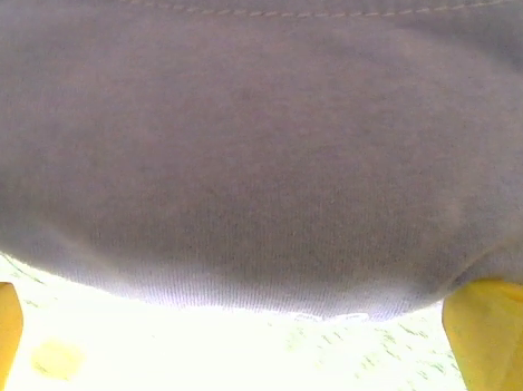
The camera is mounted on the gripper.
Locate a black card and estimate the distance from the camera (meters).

This photo doesn't show any black card.

